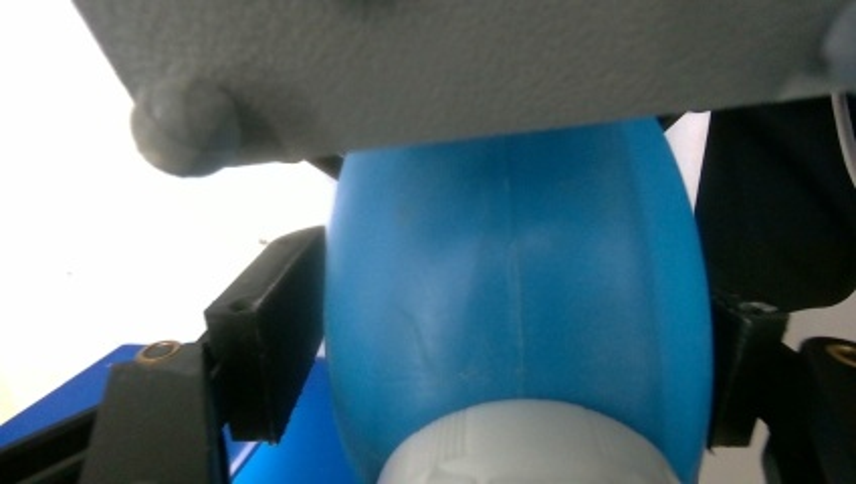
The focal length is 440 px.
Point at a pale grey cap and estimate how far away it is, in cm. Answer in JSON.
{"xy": [525, 454], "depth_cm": 5.0}
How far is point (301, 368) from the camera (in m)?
0.084
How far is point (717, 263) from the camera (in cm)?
33.9
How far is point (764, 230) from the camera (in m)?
0.321
